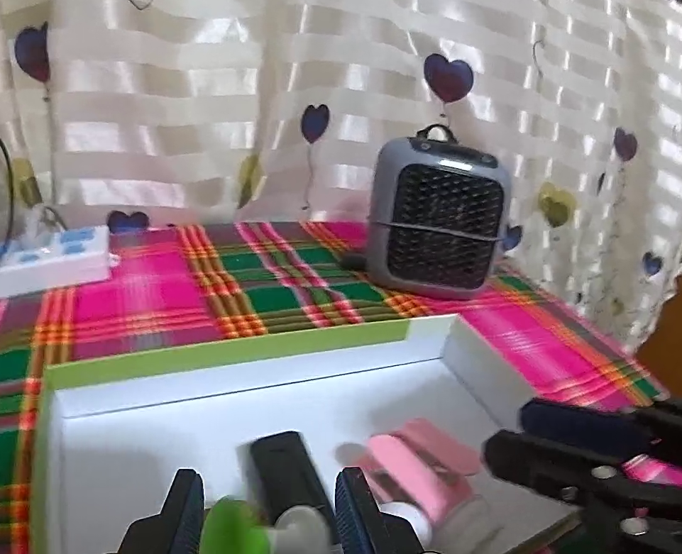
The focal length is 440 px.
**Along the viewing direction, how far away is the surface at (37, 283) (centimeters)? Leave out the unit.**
29.7

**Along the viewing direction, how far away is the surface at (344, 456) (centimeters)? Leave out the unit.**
19.8

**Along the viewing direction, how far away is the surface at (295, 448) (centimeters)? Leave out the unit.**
17.4

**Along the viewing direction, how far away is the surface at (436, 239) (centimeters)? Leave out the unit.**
35.8

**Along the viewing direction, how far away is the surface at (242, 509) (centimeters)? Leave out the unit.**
11.6

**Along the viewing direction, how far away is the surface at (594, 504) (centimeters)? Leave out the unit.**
10.1

